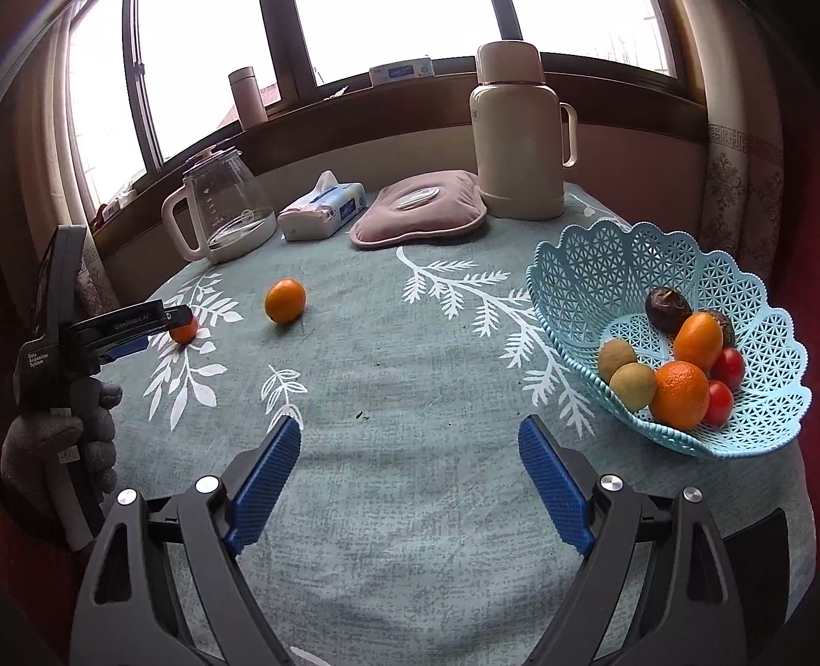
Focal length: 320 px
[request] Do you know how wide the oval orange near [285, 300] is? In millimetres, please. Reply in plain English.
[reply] To grasp the oval orange near [285, 300], the gripper must open about 43 mm.
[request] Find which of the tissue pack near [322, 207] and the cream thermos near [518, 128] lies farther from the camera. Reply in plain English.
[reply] Measured from the camera, the farther of the tissue pack near [322, 207] and the cream thermos near [518, 128] is the tissue pack.
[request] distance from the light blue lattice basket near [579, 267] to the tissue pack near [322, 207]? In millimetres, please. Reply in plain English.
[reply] The distance from the light blue lattice basket near [579, 267] to the tissue pack near [322, 207] is 353 mm.
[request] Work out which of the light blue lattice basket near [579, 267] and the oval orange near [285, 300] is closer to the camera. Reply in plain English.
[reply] Looking at the light blue lattice basket near [579, 267] and the oval orange near [285, 300], the camera sits closer to the light blue lattice basket.
